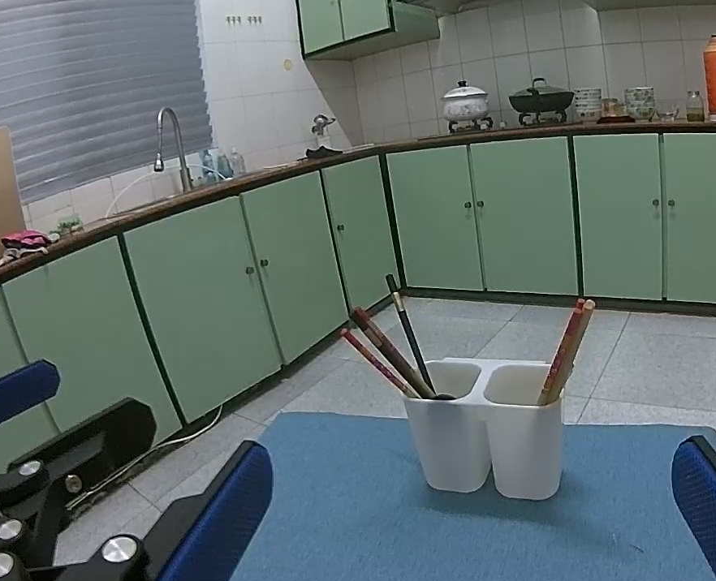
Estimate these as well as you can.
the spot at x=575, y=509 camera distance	41 centimeters
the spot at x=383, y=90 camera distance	289 centimeters
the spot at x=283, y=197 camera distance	194 centimeters
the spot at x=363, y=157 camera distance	230 centimeters
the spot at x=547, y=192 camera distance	192 centimeters
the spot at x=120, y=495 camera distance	140 centimeters
